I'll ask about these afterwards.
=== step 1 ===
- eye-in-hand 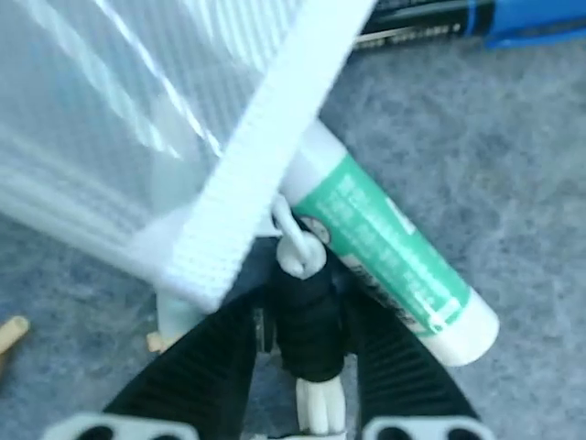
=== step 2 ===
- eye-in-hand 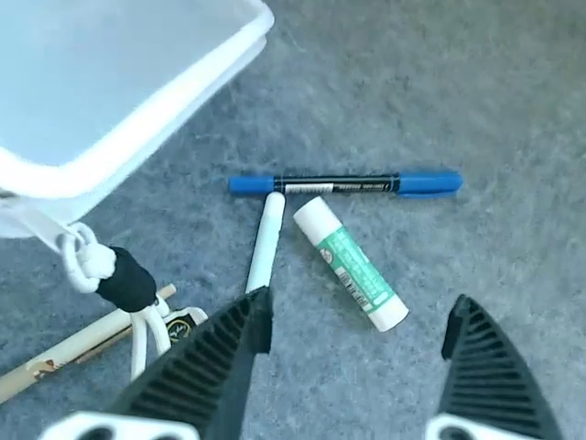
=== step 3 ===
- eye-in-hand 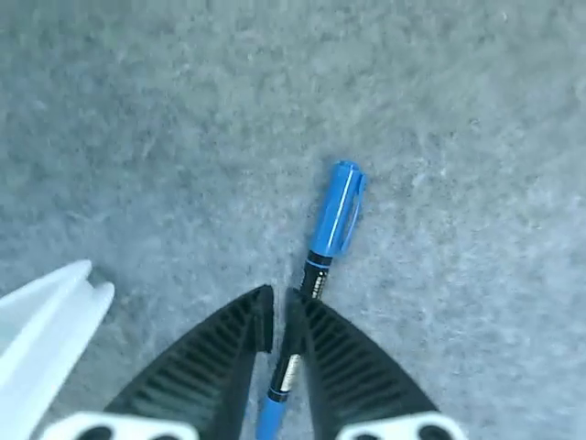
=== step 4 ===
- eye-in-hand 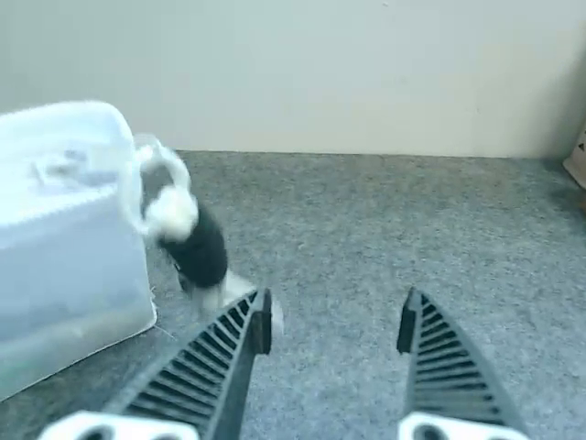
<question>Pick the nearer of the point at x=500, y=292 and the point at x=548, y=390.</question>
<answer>The point at x=548, y=390</answer>
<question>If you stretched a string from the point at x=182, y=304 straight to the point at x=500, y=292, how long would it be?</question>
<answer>24.5 centimeters</answer>
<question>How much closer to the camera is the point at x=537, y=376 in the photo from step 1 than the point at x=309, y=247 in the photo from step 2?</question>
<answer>11.1 centimeters</answer>
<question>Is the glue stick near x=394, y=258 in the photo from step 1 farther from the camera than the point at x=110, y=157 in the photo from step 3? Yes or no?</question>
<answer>No</answer>
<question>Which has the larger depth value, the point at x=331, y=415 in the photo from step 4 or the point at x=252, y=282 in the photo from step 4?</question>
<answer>The point at x=252, y=282 in the photo from step 4</answer>
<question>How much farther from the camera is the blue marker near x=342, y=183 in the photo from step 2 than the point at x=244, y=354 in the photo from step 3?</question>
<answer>13.9 centimeters</answer>
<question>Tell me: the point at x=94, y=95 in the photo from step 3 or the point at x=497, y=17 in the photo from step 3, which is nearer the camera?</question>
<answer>The point at x=497, y=17 in the photo from step 3</answer>
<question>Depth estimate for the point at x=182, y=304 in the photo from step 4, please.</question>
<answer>30.4 centimeters</answer>
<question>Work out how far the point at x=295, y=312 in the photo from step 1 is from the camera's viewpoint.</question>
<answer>10.5 centimeters</answer>
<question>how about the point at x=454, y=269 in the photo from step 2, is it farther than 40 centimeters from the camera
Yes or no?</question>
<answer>No</answer>
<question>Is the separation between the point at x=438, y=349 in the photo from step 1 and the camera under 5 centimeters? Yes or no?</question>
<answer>No</answer>
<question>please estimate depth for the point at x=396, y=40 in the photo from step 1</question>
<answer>9.6 centimeters</answer>
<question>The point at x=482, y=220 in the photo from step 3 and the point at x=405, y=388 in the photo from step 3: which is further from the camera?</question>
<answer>The point at x=482, y=220 in the photo from step 3</answer>
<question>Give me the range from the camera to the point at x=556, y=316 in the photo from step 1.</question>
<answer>12.4 centimeters</answer>
